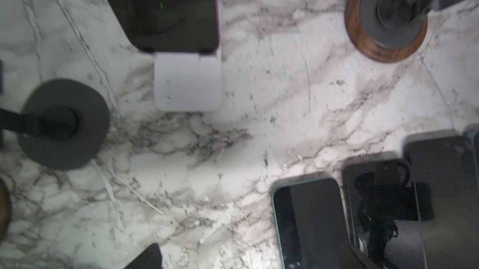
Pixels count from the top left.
To get to the phone seen at (164, 10), what vertical direction in the photo does the black round-base stand seen at (65, 120) need to move in?

up

Answer right or left: which side of the black round-base stand seen at (65, 120) is the gripper on in the image?

right

So in this frame, is the phone seen at (164, 10) off to the left or the right of the gripper?

left

